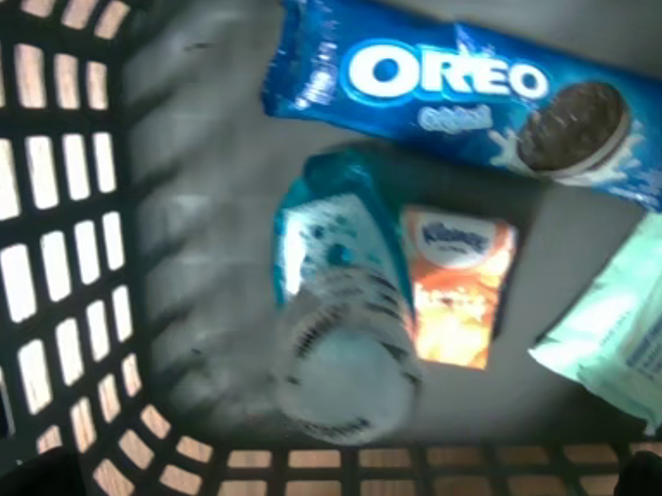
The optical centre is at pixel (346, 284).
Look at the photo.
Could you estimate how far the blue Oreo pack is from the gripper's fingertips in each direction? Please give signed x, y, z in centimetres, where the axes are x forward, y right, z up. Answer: (14.8, 4.8, 11.8)
